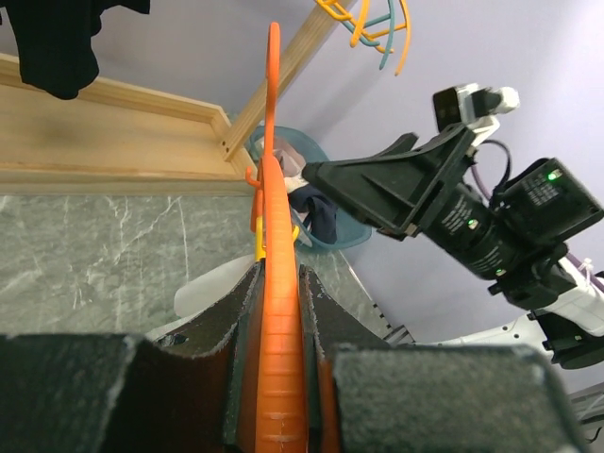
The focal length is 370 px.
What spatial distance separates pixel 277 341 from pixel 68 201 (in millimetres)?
561

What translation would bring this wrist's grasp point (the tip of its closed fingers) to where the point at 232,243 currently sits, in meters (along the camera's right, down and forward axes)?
(-0.126, 0.010, 0.566)

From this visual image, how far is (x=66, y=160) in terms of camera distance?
0.577 metres

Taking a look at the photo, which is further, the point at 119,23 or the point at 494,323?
the point at 494,323

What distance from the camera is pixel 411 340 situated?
35.28 inches

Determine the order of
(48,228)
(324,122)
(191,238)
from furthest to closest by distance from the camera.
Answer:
(324,122), (191,238), (48,228)

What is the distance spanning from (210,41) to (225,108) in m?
0.204

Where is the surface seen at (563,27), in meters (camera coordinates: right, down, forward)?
(0.486, -0.371, 0.675)

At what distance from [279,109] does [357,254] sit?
0.487 metres

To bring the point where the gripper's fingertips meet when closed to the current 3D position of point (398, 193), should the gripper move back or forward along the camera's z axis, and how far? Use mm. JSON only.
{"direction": "forward", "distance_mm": 142}

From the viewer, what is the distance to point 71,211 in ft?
1.767

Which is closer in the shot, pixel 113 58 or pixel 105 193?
pixel 105 193

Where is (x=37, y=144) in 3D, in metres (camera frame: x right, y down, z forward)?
(-0.405, -0.129, 0.561)

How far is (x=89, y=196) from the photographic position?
57.3cm

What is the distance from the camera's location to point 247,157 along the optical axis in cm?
83.2

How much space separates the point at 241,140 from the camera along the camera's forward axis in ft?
2.669

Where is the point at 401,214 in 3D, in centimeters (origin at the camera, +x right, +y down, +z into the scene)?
(7.9, -1.1, 29.1)

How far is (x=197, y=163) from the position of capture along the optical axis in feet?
2.557

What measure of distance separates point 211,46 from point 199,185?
33.5 centimetres

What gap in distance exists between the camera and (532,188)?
31.0 cm

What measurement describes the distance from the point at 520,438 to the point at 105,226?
61.9 cm

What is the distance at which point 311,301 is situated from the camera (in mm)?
102

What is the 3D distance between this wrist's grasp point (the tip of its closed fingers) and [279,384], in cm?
5.9

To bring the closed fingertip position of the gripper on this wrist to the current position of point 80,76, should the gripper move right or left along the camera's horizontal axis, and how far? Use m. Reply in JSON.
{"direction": "left", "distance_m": 0.247}

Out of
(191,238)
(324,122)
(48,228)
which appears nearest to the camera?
(48,228)

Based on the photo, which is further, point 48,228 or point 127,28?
point 127,28

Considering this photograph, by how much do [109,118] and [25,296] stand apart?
0.388 m
